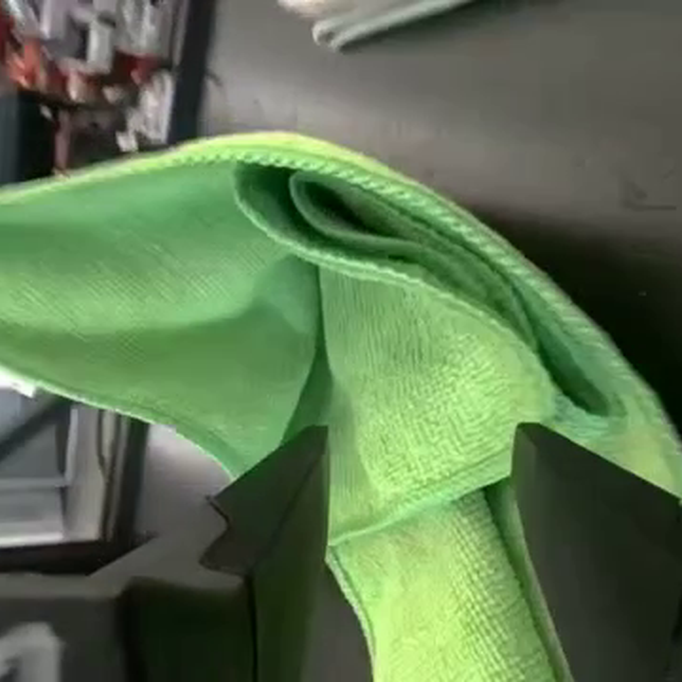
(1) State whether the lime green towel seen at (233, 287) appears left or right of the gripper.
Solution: left
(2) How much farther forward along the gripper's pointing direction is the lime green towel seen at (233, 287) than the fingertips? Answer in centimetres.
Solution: 6.9 cm
